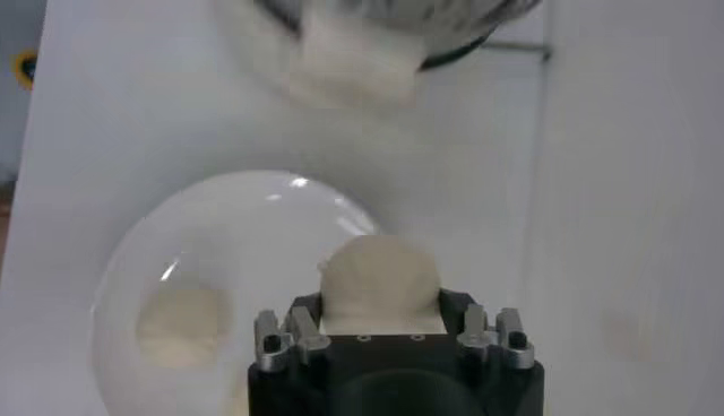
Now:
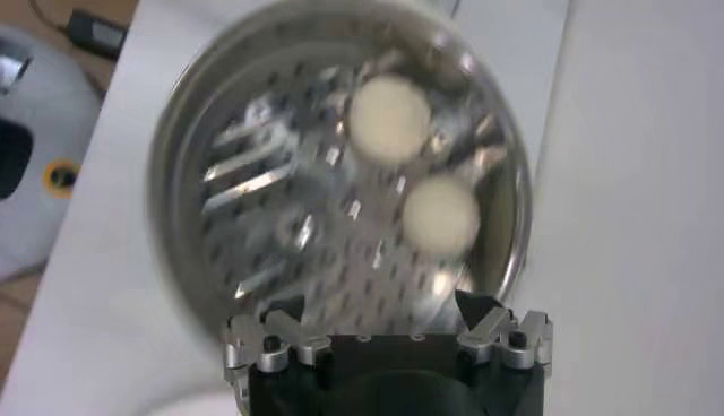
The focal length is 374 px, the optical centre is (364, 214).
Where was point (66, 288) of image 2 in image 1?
[69, 58]
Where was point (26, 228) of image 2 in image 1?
[7, 129]
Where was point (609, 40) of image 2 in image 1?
out of view
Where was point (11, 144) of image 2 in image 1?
out of view
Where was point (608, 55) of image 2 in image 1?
out of view
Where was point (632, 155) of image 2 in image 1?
out of view
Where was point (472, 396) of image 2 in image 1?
on the gripper
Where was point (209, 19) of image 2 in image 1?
out of view
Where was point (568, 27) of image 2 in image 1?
out of view
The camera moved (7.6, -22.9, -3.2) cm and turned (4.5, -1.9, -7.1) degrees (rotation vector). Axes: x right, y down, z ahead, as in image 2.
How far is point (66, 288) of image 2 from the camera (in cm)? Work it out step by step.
Match in image 1: (69, 58)
Lens distortion: small
Without the rotation = (69, 58) rotated by (-4.5, 1.9, 7.1) degrees = (116, 62)
Shift in y = 62 - 288 = -226 px
Pixels from centre = 62 - 214 = -152 px
Depth = (focal length × move down - pixels from centre × move ahead) / shift = (374 × (-22.9) - (-152) × (-3.2)) / (-226) = (-8564.6 - 486.4) / (-226) = -9051 / (-226) = 40.0 cm
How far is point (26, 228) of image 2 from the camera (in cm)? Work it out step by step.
Match in image 1: (7, 129)
Lens distortion: small
Without the rotation = (7, 129) rotated by (-4.5, 1.9, 7.1) degrees = (47, 121)
Shift in y = 121 - 228 = -107 px
Pixels from centre = 121 - 214 = -93 px
Depth = (focal length × move down - pixels from centre × move ahead) / shift = (374 × (-22.9) - (-93) × (-3.2)) / (-107) = (-8564.6 - 297.6) / (-107) = -8862.2 / (-107) = 82.8 cm
